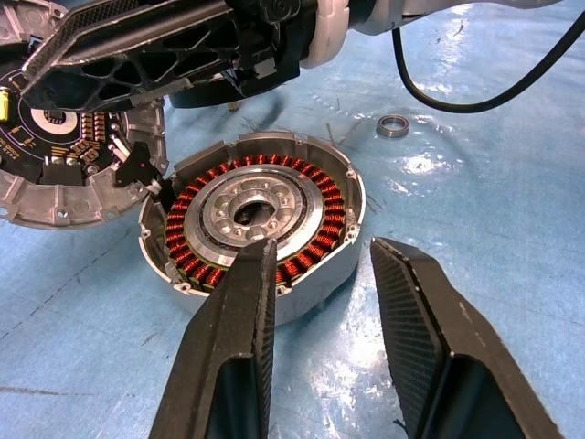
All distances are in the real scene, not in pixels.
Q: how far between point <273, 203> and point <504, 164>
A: That's roughly 5.5 inches.
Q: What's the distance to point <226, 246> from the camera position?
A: That's 5.6 inches.
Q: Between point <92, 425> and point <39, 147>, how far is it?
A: It's about 4.0 inches.
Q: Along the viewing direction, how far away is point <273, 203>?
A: It's 6.3 inches away.
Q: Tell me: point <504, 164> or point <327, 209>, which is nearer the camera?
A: Point <327, 209> is closest.
